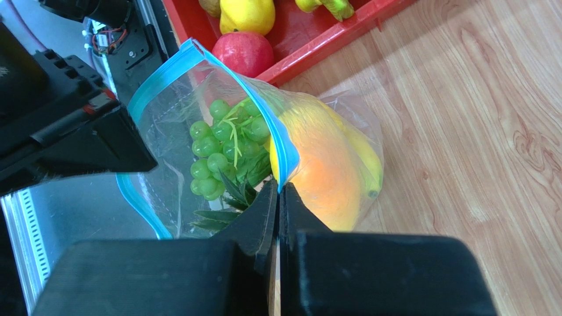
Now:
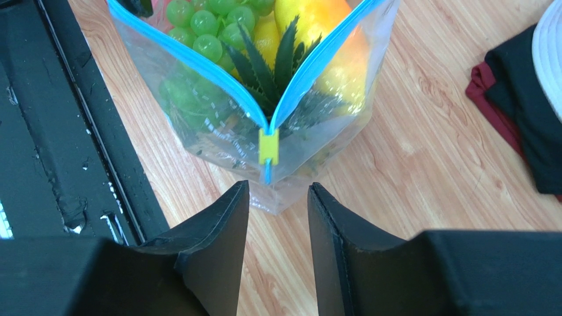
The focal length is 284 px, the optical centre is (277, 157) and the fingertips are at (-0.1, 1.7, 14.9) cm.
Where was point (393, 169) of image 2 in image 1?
[455, 233]
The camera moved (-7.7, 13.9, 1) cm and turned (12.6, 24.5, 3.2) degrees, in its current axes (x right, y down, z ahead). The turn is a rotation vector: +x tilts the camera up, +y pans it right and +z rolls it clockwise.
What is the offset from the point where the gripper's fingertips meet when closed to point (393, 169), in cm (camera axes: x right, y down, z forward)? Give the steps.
Match in image 1: (455, 233)
Lens distortion: small
Corrected for the turn = (455, 233) rotated by (-12.6, -24.5, -3.2) degrees = (327, 281)
Shift in y = 281 − 169 = 112 px
Pixels from centre = 281 − 157 = 124 px
Depth = (focal length × move down − pixels from centre × move ahead) / shift = (284 × 13.9 − 124 × 1) / 112 = (3947.6 − 124) / 112 = 3823.6 / 112 = 34.1 cm
Right of the camera = (x − centre x) × depth / focal length = (393 − 277) × 34.1 / 284 = 13.9 cm
Down from the camera = (y − centre y) × depth / focal length = (169 − 157) × 34.1 / 284 = 1.4 cm
Offset = (right, down, depth) − fingertips = (13.9, 1.4, 34.1) − (-0.1, 1.7, 14.9) = (14.0, -0.3, 19.2) cm
Between the fingers? no
